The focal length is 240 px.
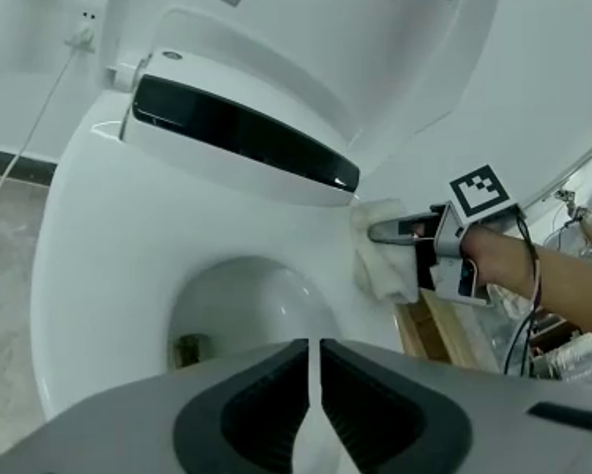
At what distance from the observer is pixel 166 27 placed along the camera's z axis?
0.165 m

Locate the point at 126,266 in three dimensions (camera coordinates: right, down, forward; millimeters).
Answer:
(-123, 22, 153)

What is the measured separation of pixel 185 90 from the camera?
17.6 cm

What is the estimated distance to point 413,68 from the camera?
29.4 centimetres

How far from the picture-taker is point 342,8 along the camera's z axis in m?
0.208

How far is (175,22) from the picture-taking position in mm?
165

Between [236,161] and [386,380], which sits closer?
[386,380]

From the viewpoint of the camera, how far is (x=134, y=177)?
17.0 centimetres

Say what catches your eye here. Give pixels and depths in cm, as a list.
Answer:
- cloth (391, 270): 30.7 cm
- seat (106, 238): 14.6 cm

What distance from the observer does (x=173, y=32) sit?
17.2cm

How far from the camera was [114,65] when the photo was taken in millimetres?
156

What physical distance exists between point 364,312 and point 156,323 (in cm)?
26.4

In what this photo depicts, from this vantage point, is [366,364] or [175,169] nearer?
[366,364]

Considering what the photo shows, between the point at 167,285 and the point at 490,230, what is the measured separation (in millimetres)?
322

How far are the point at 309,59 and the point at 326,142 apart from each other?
0.356 ft

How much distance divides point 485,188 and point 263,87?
280 millimetres

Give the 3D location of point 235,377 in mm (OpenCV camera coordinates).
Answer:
(-21, 48, 75)

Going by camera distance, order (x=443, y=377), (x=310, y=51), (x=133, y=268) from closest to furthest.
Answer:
1. (x=443, y=377)
2. (x=133, y=268)
3. (x=310, y=51)
